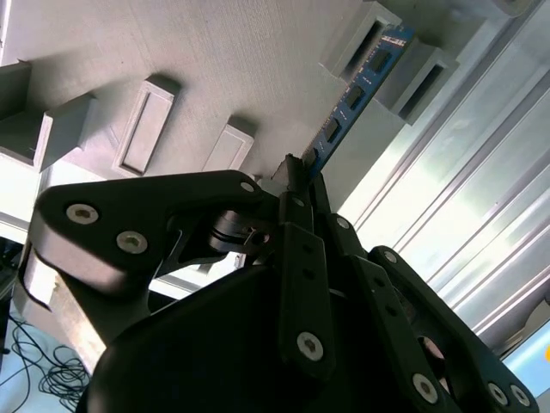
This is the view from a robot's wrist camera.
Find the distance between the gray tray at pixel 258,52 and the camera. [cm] 17.6
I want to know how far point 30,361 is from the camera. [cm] 144.5
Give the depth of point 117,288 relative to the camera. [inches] 2.8
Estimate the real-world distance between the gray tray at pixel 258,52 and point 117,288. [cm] 14.5
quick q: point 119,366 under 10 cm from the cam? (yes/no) Yes.
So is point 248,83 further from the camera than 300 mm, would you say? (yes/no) No.
